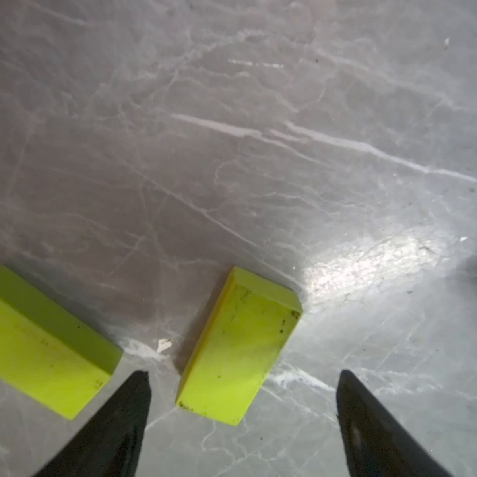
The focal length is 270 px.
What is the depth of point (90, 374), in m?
0.108
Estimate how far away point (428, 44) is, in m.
0.091
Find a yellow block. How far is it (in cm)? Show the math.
Position in the image: (256, 310)
Edges: (202, 332), (272, 366)
Size in pixels = √((272 − 202)² + (366 − 332)²) = 78 px
Real size ≈ 3.1 cm
Depth = focal length × real size ÷ size in pixels = 270 × 3.1 ÷ 78 = 10.7 cm
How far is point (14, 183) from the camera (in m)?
0.100
